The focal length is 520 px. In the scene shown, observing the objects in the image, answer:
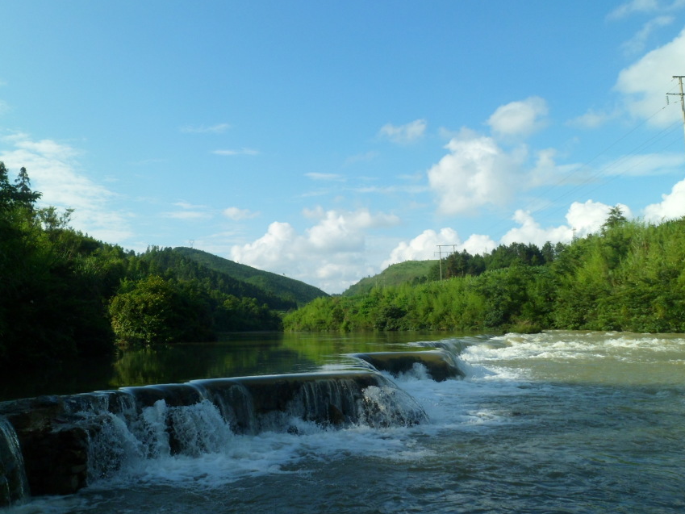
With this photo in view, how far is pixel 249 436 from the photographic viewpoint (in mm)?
10155

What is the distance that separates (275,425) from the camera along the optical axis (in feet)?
35.4

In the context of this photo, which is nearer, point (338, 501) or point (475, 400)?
point (338, 501)

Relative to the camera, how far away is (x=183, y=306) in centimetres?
4245

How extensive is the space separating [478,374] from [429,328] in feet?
146

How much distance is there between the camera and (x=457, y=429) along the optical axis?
34.9ft

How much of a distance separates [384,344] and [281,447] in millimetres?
18015

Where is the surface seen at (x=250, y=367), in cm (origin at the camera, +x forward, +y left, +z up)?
(1584, 284, -341)

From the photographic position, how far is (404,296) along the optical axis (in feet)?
239

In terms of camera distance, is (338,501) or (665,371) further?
(665,371)

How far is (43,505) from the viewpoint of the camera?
6.52 meters

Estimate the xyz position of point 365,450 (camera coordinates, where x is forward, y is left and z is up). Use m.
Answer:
(9.20, -0.40, -3.42)

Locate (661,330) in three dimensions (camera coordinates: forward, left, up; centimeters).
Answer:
(3609, -2143, -495)

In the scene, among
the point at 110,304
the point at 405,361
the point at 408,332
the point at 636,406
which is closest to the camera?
the point at 636,406

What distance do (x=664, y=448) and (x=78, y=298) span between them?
72.4 feet

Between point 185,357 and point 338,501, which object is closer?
point 338,501

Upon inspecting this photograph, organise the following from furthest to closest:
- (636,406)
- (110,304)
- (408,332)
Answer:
(408,332), (110,304), (636,406)

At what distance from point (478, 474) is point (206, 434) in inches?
185

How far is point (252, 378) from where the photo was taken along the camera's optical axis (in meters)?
11.2

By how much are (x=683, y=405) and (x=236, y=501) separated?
10691mm

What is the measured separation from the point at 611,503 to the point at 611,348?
2300 cm

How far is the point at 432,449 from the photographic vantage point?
9.17m

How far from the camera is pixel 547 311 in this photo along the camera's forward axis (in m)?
50.5
